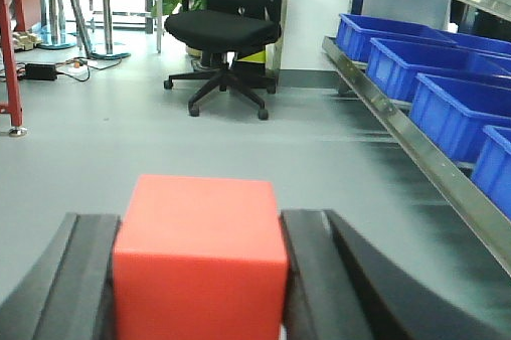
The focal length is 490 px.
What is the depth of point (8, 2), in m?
2.09
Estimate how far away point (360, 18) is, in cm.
251.4
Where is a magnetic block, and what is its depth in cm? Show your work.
Position in the image: (201, 261)
Edges: (114, 271), (286, 271)
Size in pixels = 286 − 114 = 172 px
True size ≈ 3.0 cm
Distance = focal length × true size / size in pixels = 490 × 3.0 / 172 = 8.5 cm
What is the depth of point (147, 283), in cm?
8.8
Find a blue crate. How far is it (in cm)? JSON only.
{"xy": [494, 171], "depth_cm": 128.1}
